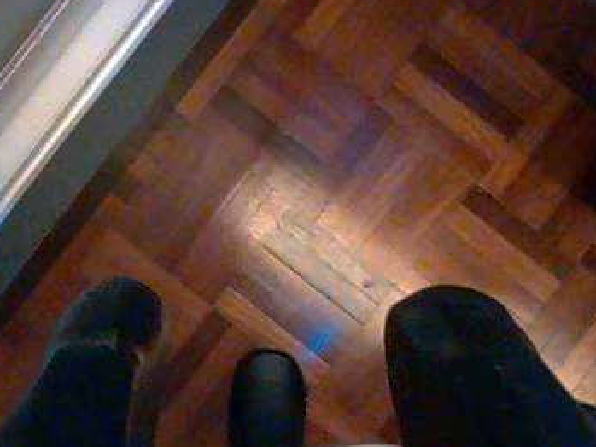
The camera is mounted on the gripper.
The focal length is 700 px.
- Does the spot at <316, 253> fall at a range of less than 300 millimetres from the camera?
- no
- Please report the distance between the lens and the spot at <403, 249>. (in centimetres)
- Depth: 66.5 centimetres.
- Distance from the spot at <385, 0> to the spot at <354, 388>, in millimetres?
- Best guess: 364 millimetres.
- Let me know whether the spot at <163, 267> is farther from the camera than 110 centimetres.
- no
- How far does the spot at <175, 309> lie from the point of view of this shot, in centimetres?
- Close to 63.4 centimetres.
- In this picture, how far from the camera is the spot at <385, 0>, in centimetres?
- I'd say 68.2 centimetres.
